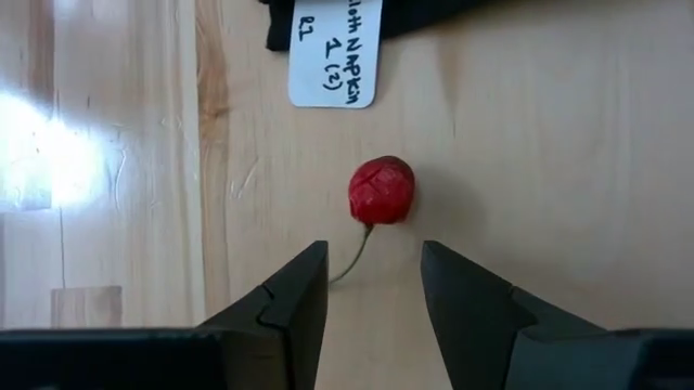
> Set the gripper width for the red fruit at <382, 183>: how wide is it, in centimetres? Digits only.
2.1
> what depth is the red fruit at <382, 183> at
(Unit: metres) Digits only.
0.111
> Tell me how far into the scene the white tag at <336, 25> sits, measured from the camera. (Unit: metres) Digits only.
0.135
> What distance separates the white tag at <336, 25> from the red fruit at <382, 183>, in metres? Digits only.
0.068
